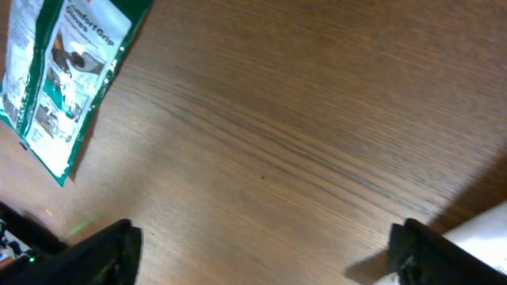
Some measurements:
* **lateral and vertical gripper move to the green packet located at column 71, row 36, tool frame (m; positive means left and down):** [+0.163, -0.062]
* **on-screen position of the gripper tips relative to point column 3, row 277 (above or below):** above
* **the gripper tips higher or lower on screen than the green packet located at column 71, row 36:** lower
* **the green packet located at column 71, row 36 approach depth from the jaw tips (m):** 0.176
